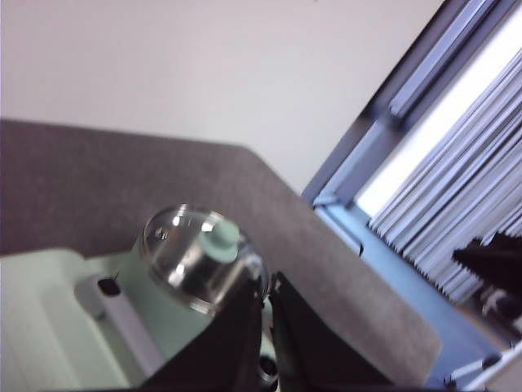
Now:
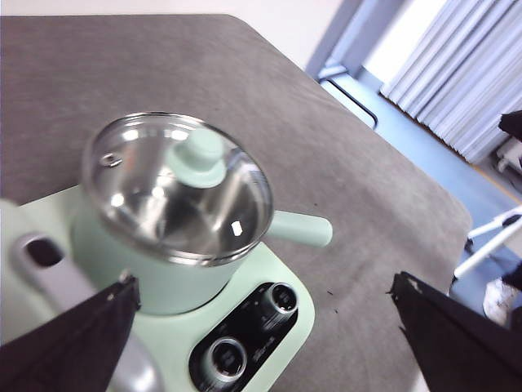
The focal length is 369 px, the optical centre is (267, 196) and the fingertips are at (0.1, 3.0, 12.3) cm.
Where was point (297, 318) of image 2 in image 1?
[277, 387]
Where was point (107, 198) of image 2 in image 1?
[155, 259]
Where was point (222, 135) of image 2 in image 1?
[238, 229]
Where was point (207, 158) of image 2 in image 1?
[227, 242]
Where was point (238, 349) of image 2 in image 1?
out of view
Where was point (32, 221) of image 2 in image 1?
[92, 270]
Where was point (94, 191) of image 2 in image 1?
[148, 252]
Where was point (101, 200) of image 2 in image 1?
[152, 258]
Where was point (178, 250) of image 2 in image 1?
[200, 298]
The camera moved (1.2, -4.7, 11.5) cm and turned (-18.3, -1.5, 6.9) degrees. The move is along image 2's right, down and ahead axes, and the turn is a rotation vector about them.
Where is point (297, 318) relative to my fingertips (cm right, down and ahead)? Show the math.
Match in image 1: (277, 387)
Lens distortion: small
With the camera's turn undone = (277, 387) rotated by (18.3, 1.5, -6.9) degrees = (299, 253)
Disparity in y = 253 - 318 = -65 px
Pixels from centre = 253 - 196 = 57 px
Depth = (focal length * move down - pixels from centre * move ahead) / disparity = (369 * (-4.7) - 57 * 11.5) / (-65) = (-1734.3 - 655.5) / (-65) = -2389.8 / (-65) = 36.8 cm
Right of the camera = (x - centre x) * depth / focal length = (297 - 267) * 36.8 / 369 = 3.0 cm
Down from the camera = (y - centre y) * depth / focal length = (318 - 196) * 36.8 / 369 = 12.2 cm
Offset = (right, down, depth) - fingertips = (3.0, 12.2, 36.8) - (0.1, 3.0, 12.3) = (2.9, 9.2, 24.5) cm
Would closing now pinch that exact spot? no
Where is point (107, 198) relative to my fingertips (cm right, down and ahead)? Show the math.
Match in image 1: (155, 259)
Lens distortion: small
With the camera's turn undone = (155, 259) rotated by (18.3, 1.5, -6.9) degrees = (168, 153)
Disparity in x = 168 - 107 = 61 px
Pixels from centre = 168 - 267 = -99 px
Depth = (focal length * move right - pixels from centre * move ahead) / disparity = (369 * 1.2 - (-99) * 11.5) / 61 = (442.8 - (-1138.5)) / 61 = 1581.3 / 61 = 25.9 cm
Right of the camera = (x - centre x) * depth / focal length = (107 - 267) * 25.9 / 369 = -11.2 cm
Down from the camera = (y - centre y) * depth / focal length = (198 - 196) * 25.9 / 369 = 0.1 cm
Offset = (right, down, depth) - fingertips = (-11.2, 0.1, 25.9) - (0.1, 3.0, 12.3) = (-11.3, -2.9, 13.6) cm
Would closing now pinch that exact spot? no
